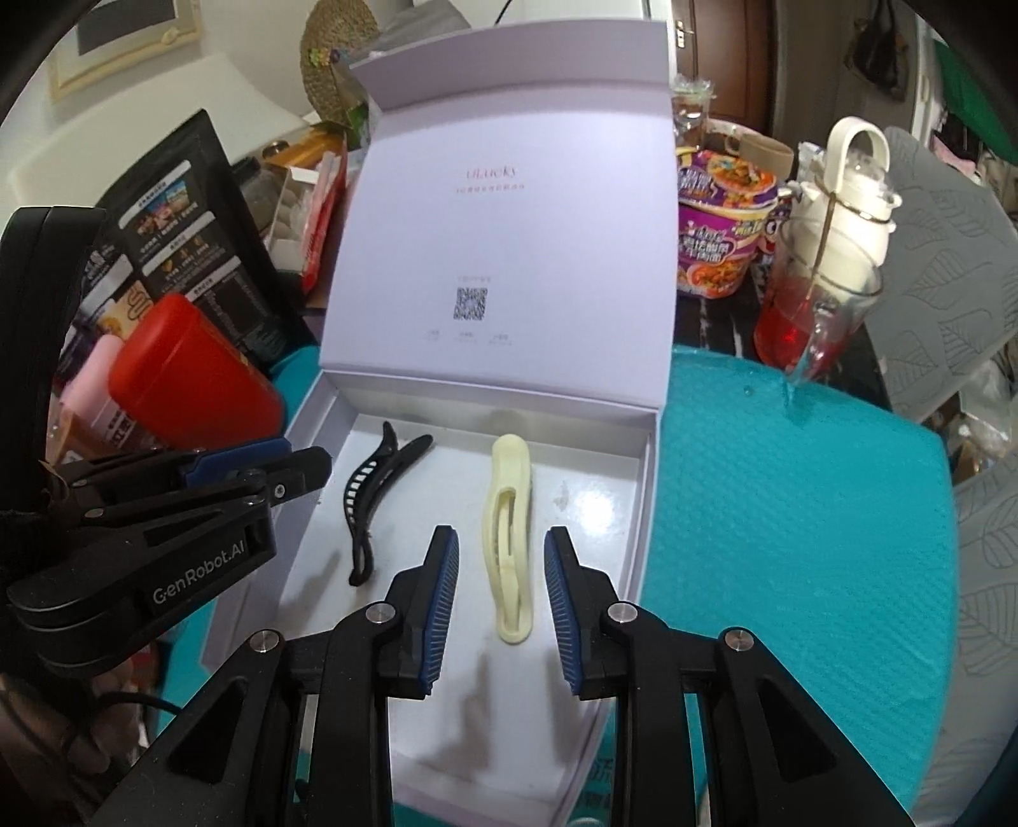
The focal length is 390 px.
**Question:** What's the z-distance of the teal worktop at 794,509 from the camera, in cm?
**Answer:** 19.0 centimetres.

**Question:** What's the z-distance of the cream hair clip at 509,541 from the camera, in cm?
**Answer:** 19.9 centimetres.

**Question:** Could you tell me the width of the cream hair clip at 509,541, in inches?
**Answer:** 0.9 inches.

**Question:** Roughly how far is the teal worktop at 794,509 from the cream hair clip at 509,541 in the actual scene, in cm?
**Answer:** 17.9 centimetres.

